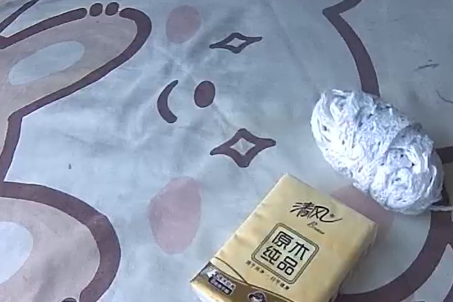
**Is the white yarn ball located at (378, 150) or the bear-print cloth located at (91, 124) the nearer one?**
the white yarn ball

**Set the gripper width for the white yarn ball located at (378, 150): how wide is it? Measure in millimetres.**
46 mm

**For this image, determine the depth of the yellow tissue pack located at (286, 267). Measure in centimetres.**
21.1 cm

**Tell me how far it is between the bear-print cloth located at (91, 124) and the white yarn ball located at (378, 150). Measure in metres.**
0.186 m

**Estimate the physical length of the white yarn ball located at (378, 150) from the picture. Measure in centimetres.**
8.4 cm

